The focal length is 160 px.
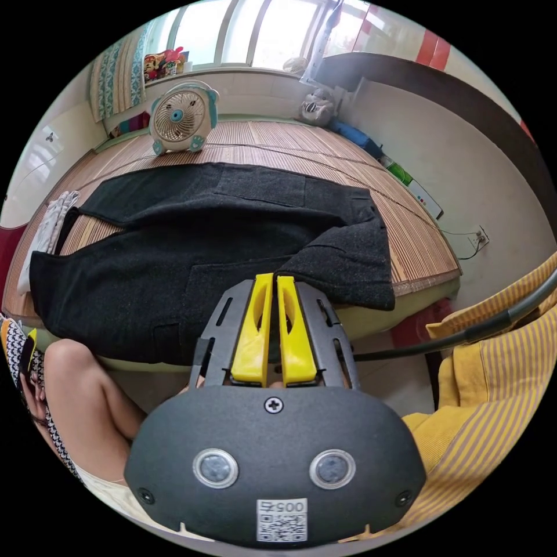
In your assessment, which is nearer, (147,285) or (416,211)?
(147,285)

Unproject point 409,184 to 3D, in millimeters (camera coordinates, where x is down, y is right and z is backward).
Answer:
(-764, 1022, -897)

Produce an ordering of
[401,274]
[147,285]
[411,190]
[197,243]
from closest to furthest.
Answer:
[147,285]
[197,243]
[401,274]
[411,190]

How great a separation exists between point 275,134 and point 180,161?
2.173 feet

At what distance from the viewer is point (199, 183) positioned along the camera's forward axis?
42.2 cm

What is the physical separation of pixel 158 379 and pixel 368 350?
1.271 metres

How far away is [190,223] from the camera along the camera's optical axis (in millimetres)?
340

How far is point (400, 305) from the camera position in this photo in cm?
39.7

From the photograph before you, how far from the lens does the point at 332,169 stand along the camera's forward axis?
615mm

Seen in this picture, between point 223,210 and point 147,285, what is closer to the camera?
point 147,285

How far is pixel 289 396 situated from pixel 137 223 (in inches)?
19.44

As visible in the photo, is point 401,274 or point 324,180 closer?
point 401,274

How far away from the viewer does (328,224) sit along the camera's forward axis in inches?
15.59

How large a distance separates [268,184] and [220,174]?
0.565 feet

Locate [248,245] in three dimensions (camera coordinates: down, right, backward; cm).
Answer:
(-7.9, -6.8, -34.5)

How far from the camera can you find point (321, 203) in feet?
1.429

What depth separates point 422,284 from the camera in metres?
0.415

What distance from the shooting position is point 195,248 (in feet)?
1.062

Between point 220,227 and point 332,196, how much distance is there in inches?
14.07

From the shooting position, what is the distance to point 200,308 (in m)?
0.272

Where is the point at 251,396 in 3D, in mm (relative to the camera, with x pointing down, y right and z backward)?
(39, -10, -48)

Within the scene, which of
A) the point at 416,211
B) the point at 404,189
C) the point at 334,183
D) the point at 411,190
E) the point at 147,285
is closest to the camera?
the point at 147,285

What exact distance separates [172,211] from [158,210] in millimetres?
44
